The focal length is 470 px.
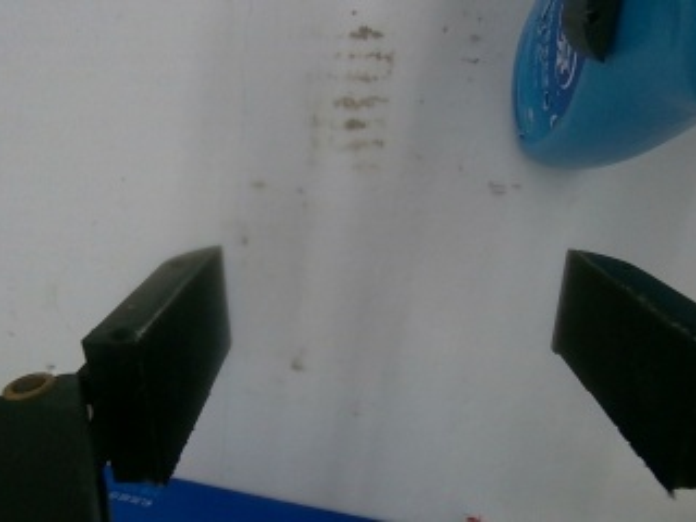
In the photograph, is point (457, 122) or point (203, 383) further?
point (457, 122)

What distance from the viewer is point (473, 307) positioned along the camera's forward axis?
9.83 inches

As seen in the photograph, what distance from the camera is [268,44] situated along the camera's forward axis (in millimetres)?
245

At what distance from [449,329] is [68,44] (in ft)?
0.85

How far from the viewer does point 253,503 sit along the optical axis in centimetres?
27.6

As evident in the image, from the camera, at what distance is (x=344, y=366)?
0.26 meters

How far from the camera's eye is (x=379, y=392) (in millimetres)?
262

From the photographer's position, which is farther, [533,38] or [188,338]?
[533,38]

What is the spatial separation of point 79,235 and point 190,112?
0.10 m

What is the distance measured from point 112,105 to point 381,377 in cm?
21.2

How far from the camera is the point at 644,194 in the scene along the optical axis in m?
0.23

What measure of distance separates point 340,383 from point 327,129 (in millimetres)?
139

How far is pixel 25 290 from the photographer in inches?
11.03

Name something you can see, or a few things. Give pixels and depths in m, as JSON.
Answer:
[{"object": "bottle", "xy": [668, 75], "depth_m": 0.107}]

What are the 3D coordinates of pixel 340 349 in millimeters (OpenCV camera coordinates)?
(-4, 49, 261)

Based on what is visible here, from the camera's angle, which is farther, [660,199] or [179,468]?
[179,468]

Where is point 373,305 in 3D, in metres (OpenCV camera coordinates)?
(0.014, 0.024, 0.256)

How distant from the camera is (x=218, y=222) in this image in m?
0.26
